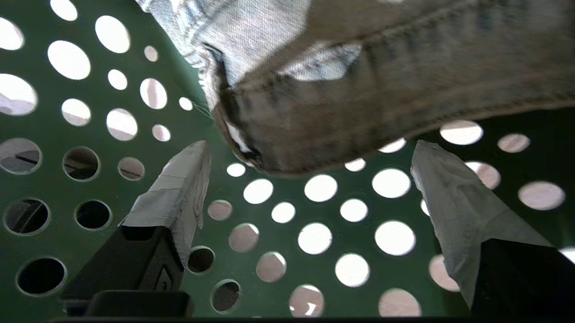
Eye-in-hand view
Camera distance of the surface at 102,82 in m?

About 0.140 m.

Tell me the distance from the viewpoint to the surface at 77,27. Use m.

About 0.132 m.

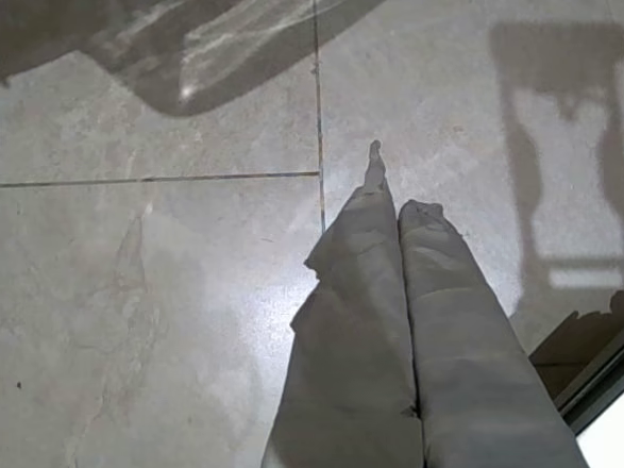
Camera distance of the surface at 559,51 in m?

About 0.713 m.

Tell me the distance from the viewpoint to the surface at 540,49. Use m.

About 0.713 m.

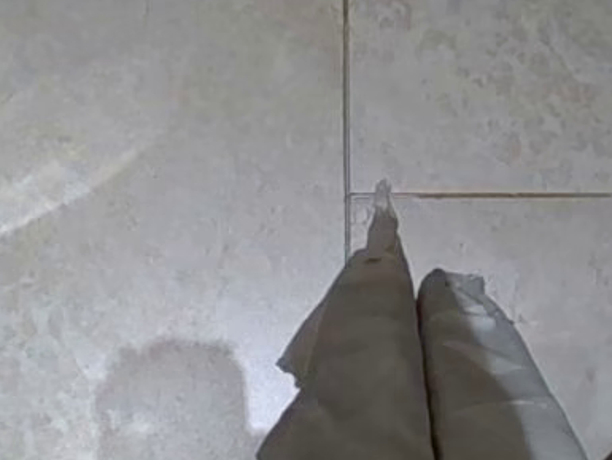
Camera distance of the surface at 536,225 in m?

About 0.708 m.

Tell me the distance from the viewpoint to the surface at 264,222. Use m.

About 0.707 m.

